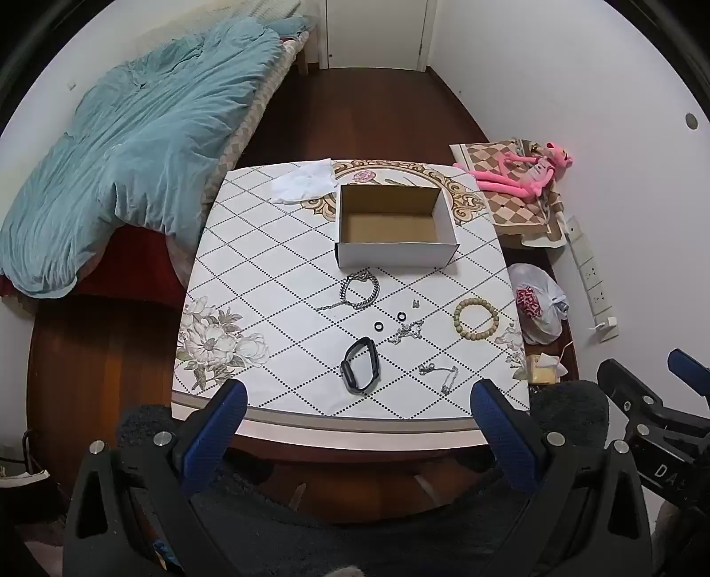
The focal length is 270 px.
depth from camera for the spot at pixel (317, 122)
In mm, please. Leave out the unit.
1297
Please tell me the depth of the spot at pixel (537, 155) as seen from the camera. In mm, please. Leave out the unit.
760
Which has the larger depth value, the spot at pixel (531, 287) or the spot at pixel (404, 456)?
spot at pixel (531, 287)
From the camera, how far is the spot at pixel (521, 106) in mm? Leave out the unit.
802
